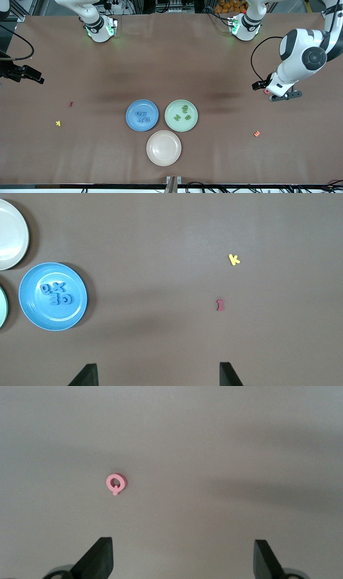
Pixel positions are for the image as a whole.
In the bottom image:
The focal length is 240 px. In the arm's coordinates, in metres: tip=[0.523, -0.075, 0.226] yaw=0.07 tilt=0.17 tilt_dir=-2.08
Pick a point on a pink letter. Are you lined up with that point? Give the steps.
Pink letter: at (115, 483)
Going straight down, the gripper lands at: (205, 465)
Error right in the picture ~ -0.158 m
Error up in the picture ~ -0.034 m
Picture right, in the arm's axes = (cos(yaw), sin(yaw)) = (cos(0.07), sin(0.07)) = (0.998, 0.070)
Picture up, in the arm's axes = (-sin(yaw), cos(yaw)) = (-0.070, 0.998)
Move = error right * picture right + error up * picture up = -0.158 * (0.998, 0.070) + (-0.034) * (-0.070, 0.998) = (-0.155, -0.045) m
New position = tip + move = (0.523, -0.075) + (-0.155, -0.045) = (0.368, -0.120) m
Distance to move = sqrt((-0.155)**2 + (-0.045)**2) = 0.161 m
Lined up (within 0.02 m)? 0.161 >= 0.02, so no
